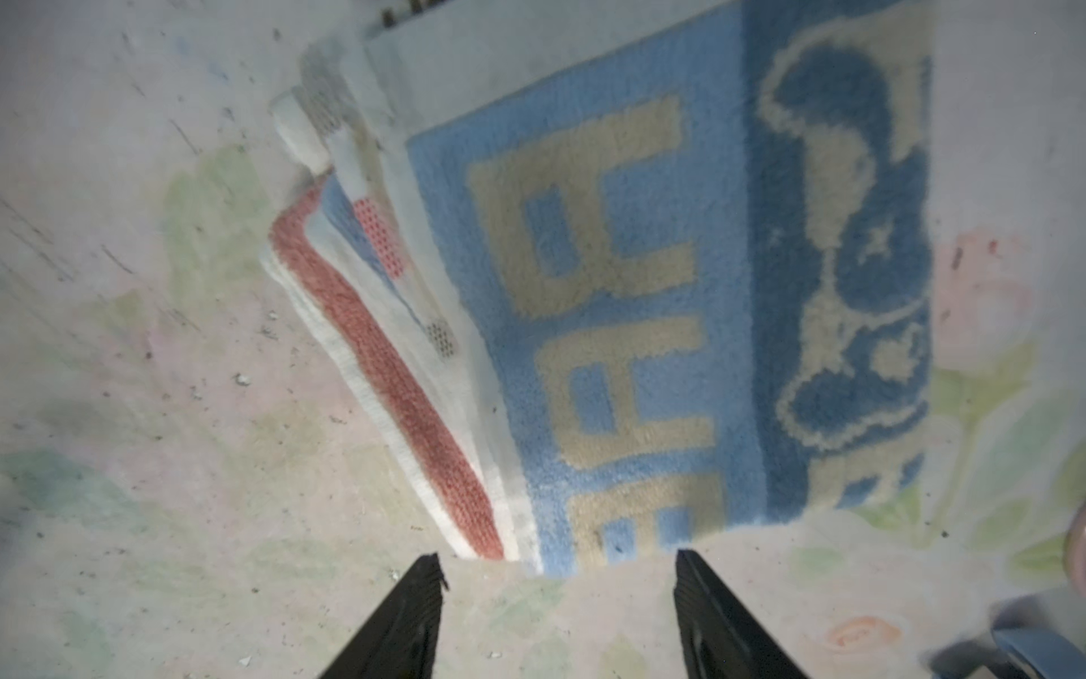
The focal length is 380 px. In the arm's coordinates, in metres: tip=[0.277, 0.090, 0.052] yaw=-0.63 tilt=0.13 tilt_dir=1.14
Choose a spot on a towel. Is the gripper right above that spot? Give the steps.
Towel: at (647, 295)
Where the gripper would land: (553, 462)
Error right in the image ≈ 0.024 m
Error up in the image ≈ 0.060 m
Image right, in the arm's axes = (cos(yaw), sin(yaw)) = (cos(-0.63), sin(-0.63)) = (0.808, -0.589)
Image up, in the arm's axes = (-sin(yaw), cos(yaw)) = (0.589, 0.808)
Move = error right × image right + error up × image up = 0.024 × (0.808, -0.589) + 0.060 × (0.589, 0.808) = (0.055, 0.034) m
New position = tip + move = (0.277, 0.090) + (0.055, 0.034) = (0.332, 0.124) m
Length of the move = √(0.055² + 0.034²) = 0.065 m
Lined up (within 0.02 m)? 0.065 ≥ 0.02, so no
